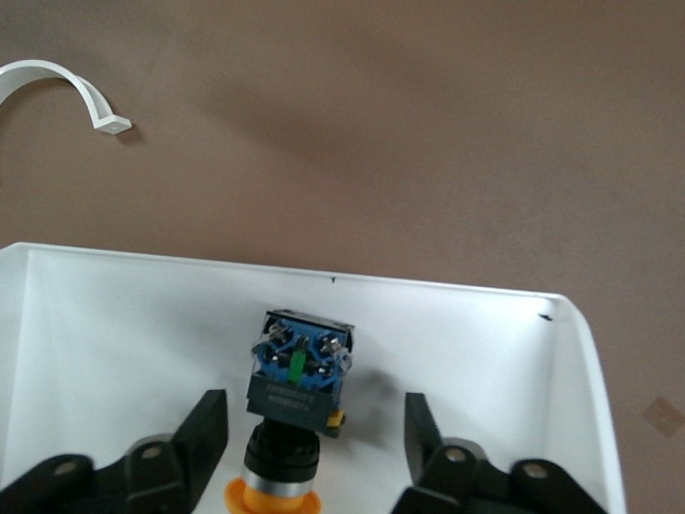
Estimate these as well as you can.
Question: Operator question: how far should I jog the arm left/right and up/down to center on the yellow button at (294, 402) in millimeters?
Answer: Move 8 mm left and 7 mm up to align with the yellow button at (294, 402).

